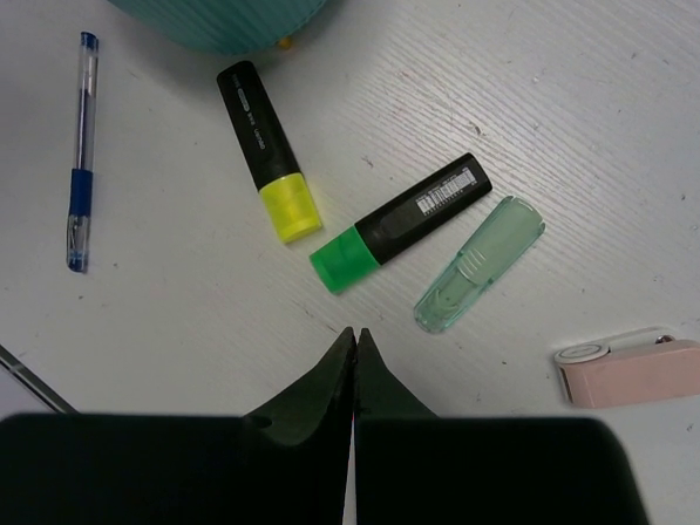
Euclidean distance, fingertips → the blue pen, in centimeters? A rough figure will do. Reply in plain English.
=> About 26 centimetres straight-line.
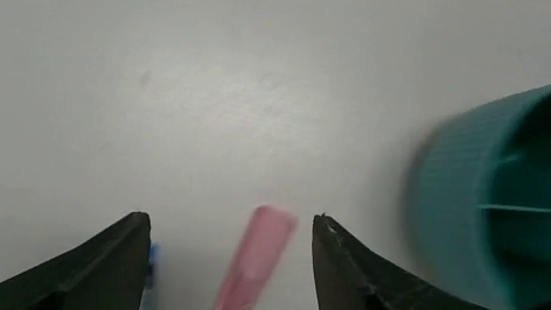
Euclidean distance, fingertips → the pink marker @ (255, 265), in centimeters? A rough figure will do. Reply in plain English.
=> About 16 centimetres straight-line.
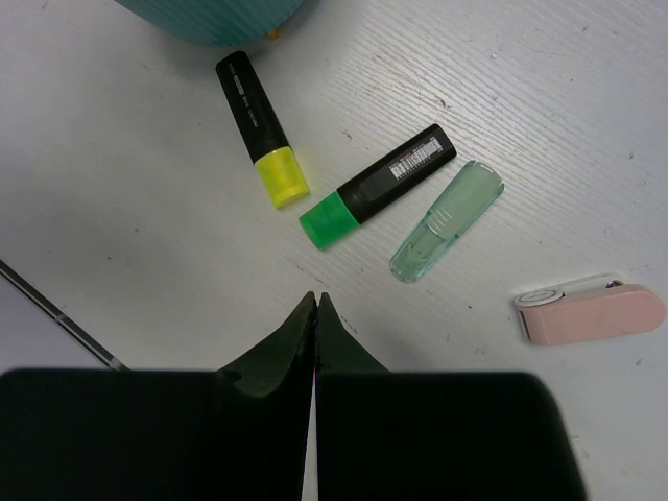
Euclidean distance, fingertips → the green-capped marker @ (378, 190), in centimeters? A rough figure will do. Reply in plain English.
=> About 12 centimetres straight-line.
